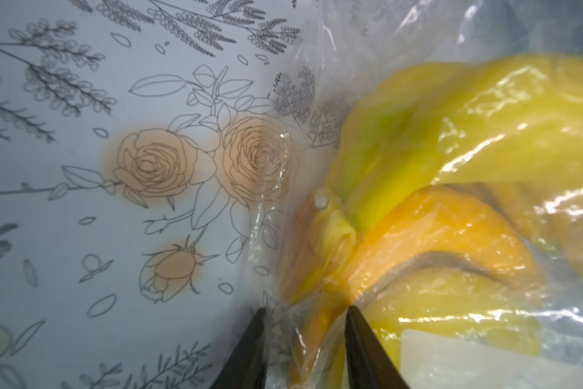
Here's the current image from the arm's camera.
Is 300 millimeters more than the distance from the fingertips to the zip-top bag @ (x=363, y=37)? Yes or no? yes
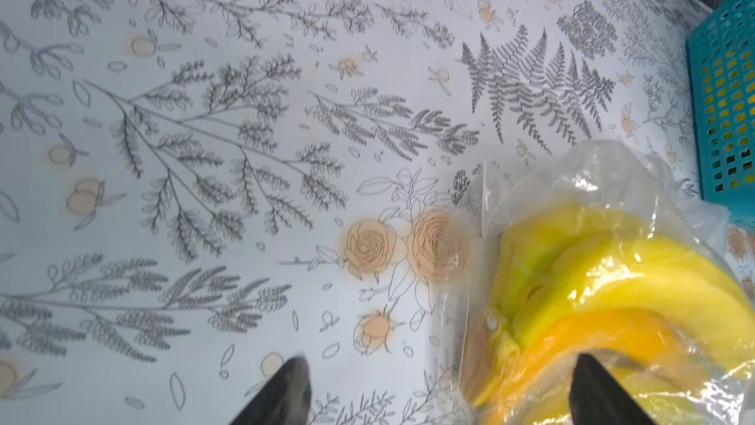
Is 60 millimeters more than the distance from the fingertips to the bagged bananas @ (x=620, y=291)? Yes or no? no
